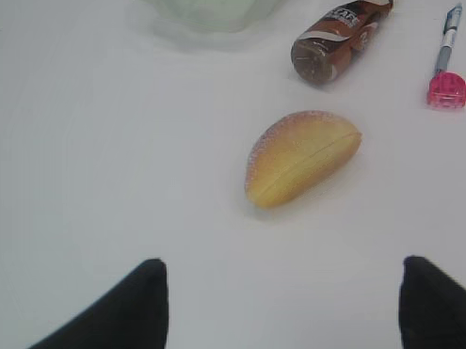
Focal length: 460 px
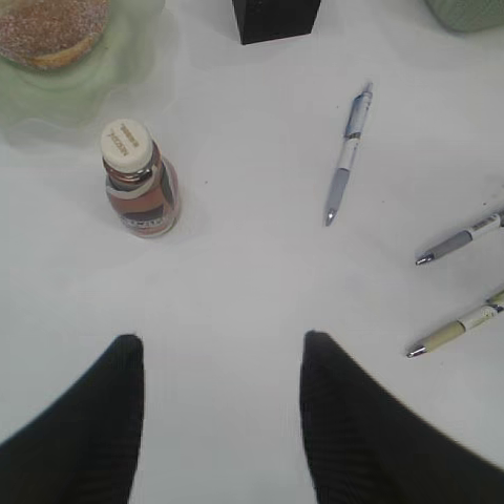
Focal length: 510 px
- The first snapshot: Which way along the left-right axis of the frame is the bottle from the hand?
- right
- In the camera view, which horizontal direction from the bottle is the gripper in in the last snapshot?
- right
